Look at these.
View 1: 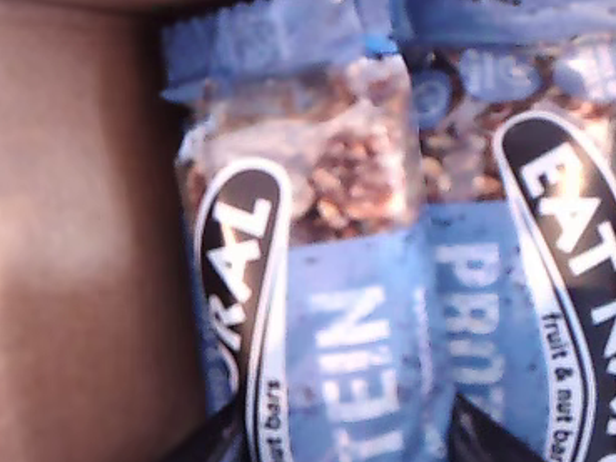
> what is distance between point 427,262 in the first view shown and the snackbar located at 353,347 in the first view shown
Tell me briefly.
My estimate is 0.019 metres.
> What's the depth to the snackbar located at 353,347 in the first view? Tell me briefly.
Around 0.113 metres.
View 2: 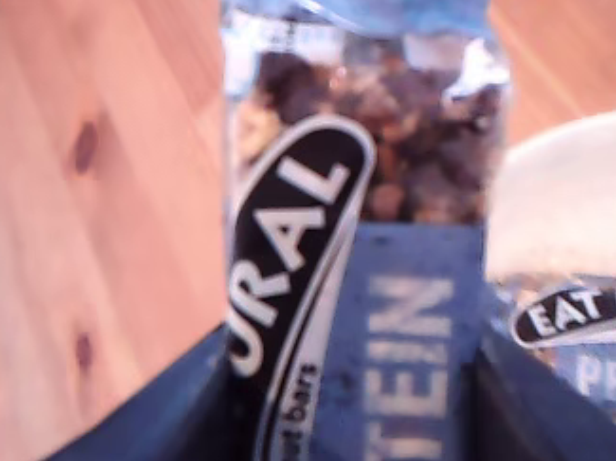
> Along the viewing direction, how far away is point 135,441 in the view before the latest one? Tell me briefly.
Approximately 0.122 metres.
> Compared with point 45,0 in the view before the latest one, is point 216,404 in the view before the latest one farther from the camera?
Yes
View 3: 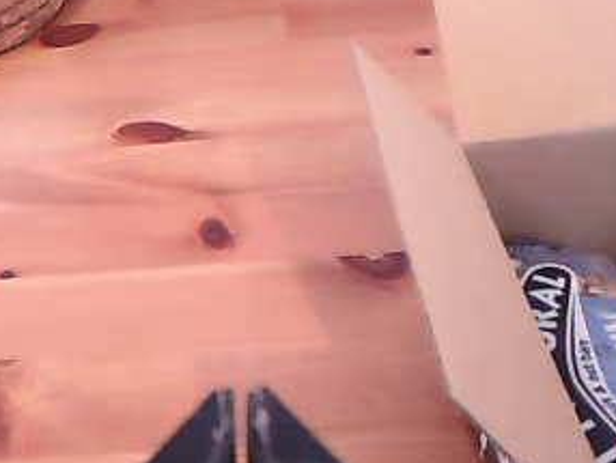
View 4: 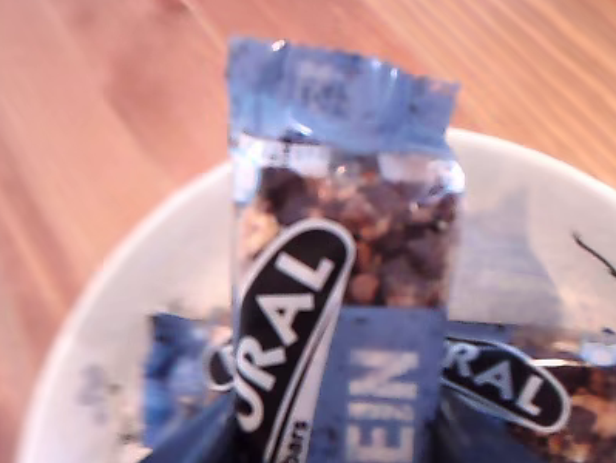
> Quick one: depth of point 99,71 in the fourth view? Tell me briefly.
I'd estimate 0.247 metres.
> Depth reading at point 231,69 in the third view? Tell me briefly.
I'd say 0.496 metres.
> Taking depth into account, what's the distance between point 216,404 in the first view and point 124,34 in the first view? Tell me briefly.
That's roughly 0.063 metres.
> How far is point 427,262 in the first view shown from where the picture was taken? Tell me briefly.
Approximately 0.120 metres.
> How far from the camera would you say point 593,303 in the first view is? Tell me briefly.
It's about 0.120 metres away.
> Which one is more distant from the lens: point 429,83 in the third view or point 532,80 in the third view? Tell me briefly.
Point 429,83 in the third view, I'd say.
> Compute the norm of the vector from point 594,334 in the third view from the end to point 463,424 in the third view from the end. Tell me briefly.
approx 0.148 metres
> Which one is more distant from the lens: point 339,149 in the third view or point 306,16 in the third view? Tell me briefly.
Point 306,16 in the third view.
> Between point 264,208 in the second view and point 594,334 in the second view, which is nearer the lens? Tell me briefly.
Point 264,208 in the second view is nearer the lens.
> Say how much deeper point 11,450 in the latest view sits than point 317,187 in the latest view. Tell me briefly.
It's 0.126 metres farther away.
